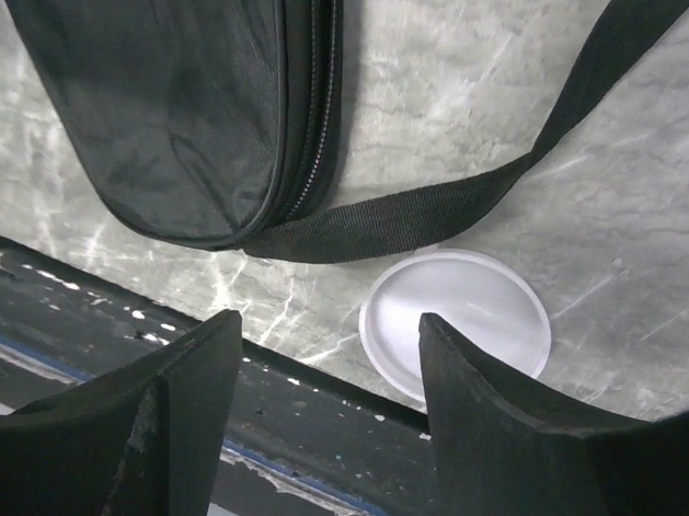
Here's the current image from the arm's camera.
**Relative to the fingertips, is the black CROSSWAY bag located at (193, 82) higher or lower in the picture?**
The black CROSSWAY bag located at (193, 82) is higher in the picture.

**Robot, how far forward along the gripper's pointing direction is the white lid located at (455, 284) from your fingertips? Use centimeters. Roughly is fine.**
2 centimeters.

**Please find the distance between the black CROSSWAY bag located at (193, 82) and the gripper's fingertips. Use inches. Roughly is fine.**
3 inches.

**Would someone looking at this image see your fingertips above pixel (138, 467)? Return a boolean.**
True.

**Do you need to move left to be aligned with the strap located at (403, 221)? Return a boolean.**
False

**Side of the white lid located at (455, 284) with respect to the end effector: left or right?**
Right.

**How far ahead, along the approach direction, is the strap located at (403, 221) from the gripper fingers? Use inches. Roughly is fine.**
1 inch.

